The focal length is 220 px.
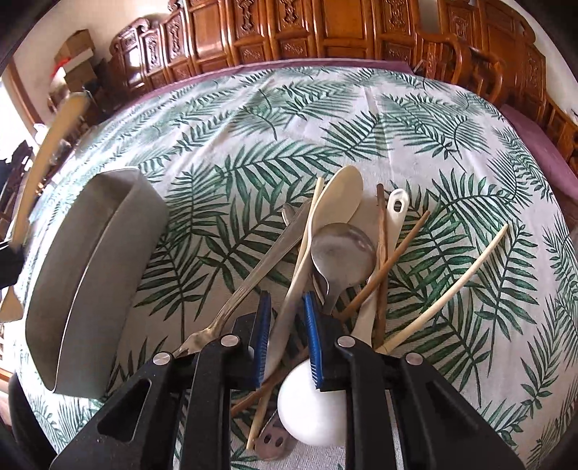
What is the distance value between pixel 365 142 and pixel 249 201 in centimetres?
13.0

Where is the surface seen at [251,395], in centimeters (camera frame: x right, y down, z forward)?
(-2.1, 8.7, 10.5)

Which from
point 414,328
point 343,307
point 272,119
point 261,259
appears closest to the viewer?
point 414,328

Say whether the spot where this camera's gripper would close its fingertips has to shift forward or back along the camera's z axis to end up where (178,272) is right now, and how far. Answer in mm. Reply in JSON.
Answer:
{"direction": "forward", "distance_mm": 26}

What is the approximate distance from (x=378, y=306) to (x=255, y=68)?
40.81 inches

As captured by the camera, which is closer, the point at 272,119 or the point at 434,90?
the point at 272,119

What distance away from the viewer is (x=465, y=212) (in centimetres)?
14.3

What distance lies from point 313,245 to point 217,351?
0.284 feet

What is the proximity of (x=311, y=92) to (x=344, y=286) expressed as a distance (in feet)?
0.979

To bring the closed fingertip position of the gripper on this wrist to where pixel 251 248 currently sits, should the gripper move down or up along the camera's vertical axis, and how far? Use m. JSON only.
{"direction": "up", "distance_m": 0.033}

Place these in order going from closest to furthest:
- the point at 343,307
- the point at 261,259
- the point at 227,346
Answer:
1. the point at 227,346
2. the point at 343,307
3. the point at 261,259

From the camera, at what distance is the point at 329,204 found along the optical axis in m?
0.145

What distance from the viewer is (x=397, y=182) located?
0.168 metres

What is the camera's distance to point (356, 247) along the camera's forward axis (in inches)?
5.28

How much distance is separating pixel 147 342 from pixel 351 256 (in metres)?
0.157

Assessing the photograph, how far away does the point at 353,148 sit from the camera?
0.646ft

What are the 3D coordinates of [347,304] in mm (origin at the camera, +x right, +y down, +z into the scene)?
(36, 36, 126)

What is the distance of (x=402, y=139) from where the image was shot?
198 mm

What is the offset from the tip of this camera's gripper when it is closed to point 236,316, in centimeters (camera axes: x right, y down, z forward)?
(-3.3, 0.9, 0.4)

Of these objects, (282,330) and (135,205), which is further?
(135,205)

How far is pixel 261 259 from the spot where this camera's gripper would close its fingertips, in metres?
0.038

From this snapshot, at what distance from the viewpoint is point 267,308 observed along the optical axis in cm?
10.5

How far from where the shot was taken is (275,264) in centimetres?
14.7

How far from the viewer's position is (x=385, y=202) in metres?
0.159

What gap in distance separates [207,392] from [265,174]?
0.583 feet

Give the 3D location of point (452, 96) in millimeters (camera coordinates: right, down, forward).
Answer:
(309, -277, 261)

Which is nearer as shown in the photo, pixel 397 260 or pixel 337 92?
pixel 397 260
